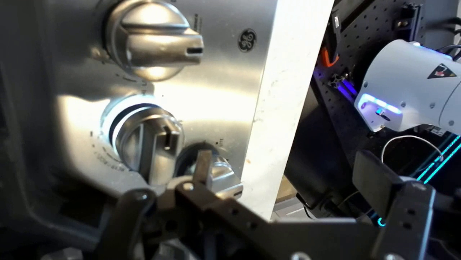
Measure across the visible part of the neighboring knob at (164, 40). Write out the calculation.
Real size ≈ 4.9 cm
Endpoints: (104, 40), (202, 40)
Apparent size = 202 - 104 = 98 px
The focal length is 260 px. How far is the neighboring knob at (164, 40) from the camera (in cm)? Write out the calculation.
Depth = focal length × real size / apparent size = 260 × 4.9 / 98 = 13.0 cm
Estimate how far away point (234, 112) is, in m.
0.220
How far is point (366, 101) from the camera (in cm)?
52.0
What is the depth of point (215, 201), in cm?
9.8
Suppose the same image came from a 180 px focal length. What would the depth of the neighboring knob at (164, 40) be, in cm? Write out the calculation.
Depth = focal length × real size / apparent size = 180 × 4.9 / 98 = 9.0 cm
